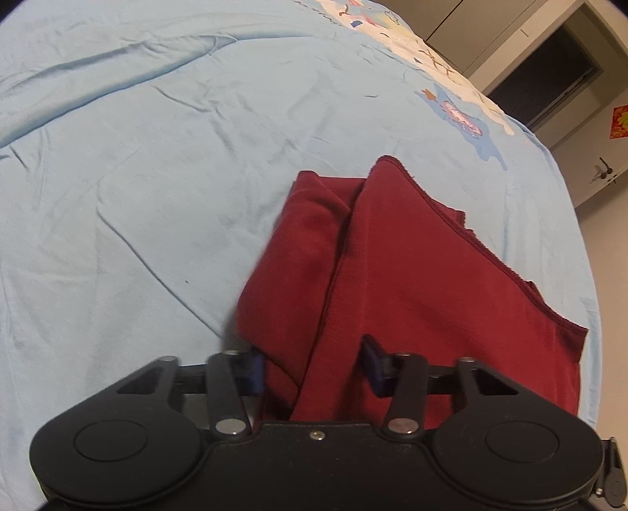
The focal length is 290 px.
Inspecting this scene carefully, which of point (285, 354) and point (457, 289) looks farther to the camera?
point (457, 289)

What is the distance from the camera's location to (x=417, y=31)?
5.847 ft

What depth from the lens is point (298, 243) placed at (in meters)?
0.16

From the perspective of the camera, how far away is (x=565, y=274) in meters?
0.46

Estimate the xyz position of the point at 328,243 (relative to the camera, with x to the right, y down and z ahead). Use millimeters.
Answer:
(7, -16, 177)

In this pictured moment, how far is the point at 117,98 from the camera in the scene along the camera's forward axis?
174 mm

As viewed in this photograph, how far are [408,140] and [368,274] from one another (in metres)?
0.25

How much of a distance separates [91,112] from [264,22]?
1.172 ft

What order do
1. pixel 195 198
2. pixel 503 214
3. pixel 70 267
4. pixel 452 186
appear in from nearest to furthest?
pixel 70 267 → pixel 195 198 → pixel 452 186 → pixel 503 214

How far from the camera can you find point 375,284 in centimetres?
18.5

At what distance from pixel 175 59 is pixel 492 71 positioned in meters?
2.64

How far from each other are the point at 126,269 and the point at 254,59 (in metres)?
0.30

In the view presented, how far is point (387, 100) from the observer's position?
391 mm

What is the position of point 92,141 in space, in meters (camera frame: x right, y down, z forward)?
(-0.163, -0.094, 0.151)

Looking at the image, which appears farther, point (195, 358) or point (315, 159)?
point (315, 159)

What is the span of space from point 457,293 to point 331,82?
314mm

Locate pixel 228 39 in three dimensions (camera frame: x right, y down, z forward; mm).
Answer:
(-113, -291, 273)

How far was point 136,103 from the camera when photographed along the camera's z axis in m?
0.18

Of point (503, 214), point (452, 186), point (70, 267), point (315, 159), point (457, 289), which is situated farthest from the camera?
point (503, 214)

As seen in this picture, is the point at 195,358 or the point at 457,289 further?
the point at 457,289

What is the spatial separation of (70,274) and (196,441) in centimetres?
13.4

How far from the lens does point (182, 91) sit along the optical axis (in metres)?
0.21

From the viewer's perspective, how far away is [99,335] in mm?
119
